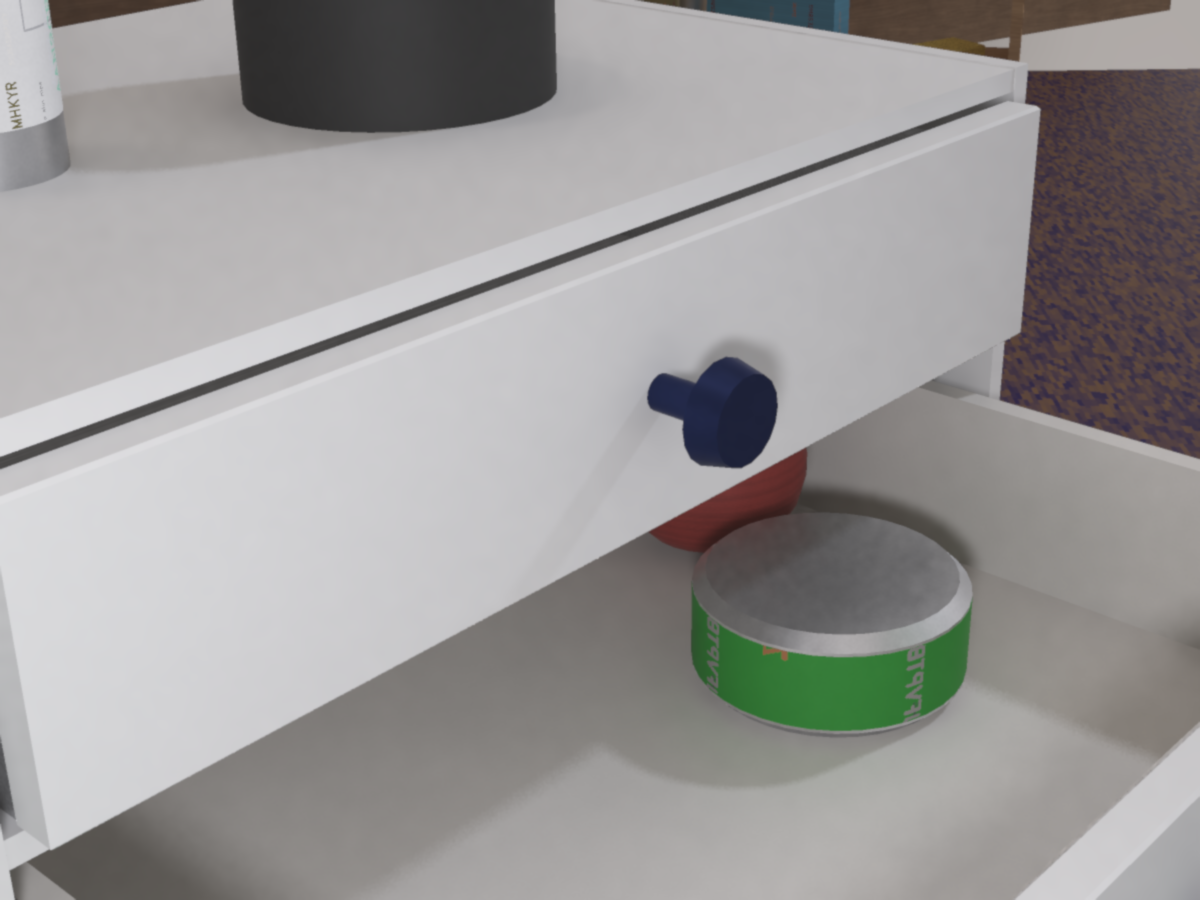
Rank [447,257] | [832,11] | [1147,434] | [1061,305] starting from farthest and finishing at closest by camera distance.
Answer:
[1061,305]
[1147,434]
[832,11]
[447,257]

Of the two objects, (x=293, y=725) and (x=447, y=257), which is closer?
(x=447, y=257)

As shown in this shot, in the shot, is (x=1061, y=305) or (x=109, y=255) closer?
(x=109, y=255)

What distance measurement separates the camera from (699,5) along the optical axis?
218.2 centimetres

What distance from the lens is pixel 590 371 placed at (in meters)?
0.43

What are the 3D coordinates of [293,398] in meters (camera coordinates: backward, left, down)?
(-0.362, 0.062, -0.010)

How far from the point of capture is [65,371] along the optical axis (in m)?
0.35

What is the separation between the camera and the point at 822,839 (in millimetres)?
484

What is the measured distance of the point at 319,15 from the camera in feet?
1.62

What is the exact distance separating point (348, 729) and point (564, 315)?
0.18 metres

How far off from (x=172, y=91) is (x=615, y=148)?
0.15 m

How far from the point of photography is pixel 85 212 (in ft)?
1.45

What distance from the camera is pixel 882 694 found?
1.701 feet

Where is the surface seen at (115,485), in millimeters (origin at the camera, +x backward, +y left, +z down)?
(-335, 90, 7)

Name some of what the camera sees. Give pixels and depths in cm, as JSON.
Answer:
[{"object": "can", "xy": [830, 624], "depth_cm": 51.9}]

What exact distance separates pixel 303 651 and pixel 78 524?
68 mm

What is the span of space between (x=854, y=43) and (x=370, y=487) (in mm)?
290

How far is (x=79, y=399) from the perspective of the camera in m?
0.34
